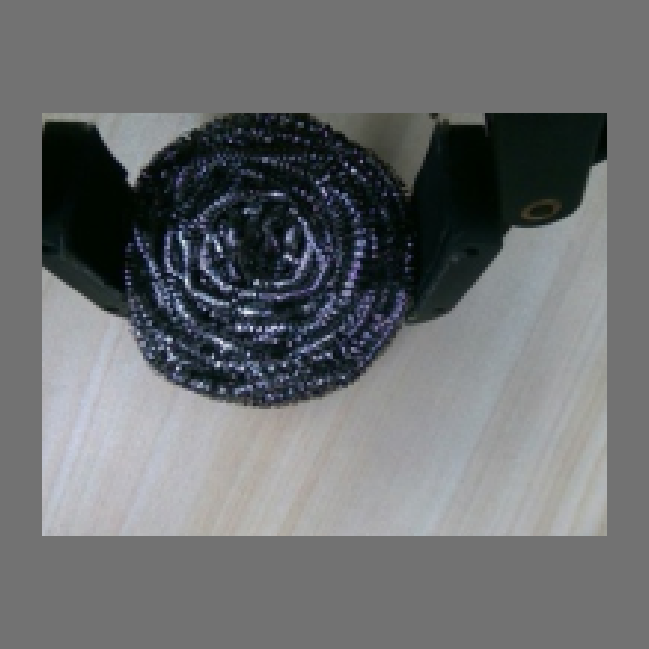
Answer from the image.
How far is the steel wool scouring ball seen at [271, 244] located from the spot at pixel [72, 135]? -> 3.9 centimeters
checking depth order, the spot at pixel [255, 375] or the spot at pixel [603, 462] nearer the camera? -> The spot at pixel [255, 375]
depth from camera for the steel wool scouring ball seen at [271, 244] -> 7.8 centimeters
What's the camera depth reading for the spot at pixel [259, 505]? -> 12.2 centimeters
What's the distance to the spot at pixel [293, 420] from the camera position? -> 12.1 centimeters
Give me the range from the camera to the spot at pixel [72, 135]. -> 7.2 centimeters
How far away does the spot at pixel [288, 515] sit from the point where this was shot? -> 12.2 centimeters
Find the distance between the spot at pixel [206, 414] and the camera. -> 12.1 centimeters
